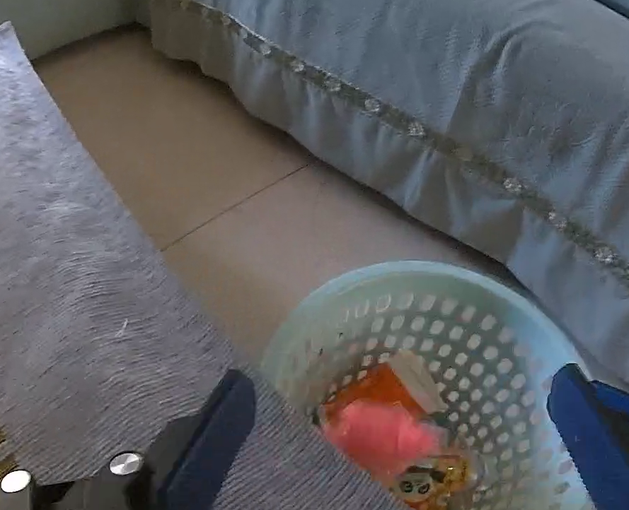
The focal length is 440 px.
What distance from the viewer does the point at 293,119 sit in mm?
779

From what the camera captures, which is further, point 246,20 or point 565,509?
point 246,20

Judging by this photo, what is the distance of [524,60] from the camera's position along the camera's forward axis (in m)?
0.450

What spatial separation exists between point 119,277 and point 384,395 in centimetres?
31.1

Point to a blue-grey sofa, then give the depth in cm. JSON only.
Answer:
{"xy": [476, 75], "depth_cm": 50.2}

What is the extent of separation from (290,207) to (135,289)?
0.598 meters

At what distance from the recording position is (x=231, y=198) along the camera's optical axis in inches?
29.46

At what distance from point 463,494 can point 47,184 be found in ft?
1.361

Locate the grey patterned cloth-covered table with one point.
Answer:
(16, 287)

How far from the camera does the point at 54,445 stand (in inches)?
4.36

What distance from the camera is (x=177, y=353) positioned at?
0.144 meters

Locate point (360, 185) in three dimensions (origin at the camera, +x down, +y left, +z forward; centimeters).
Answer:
(-13.0, -8.4, 80.2)

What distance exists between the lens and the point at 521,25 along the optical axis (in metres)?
0.447

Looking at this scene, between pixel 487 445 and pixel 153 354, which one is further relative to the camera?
pixel 487 445

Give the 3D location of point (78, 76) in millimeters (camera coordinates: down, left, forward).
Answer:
(-468, 662, 986)

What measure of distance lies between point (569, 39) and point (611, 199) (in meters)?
0.215

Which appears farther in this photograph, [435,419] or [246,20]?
[246,20]

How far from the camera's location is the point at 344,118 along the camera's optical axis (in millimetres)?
699

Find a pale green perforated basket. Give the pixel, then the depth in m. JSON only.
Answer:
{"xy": [327, 308], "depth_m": 0.332}

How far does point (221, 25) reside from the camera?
815 millimetres

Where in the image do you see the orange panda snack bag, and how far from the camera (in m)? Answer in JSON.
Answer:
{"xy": [430, 488], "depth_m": 0.350}

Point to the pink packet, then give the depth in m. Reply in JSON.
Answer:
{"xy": [381, 431], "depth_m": 0.379}
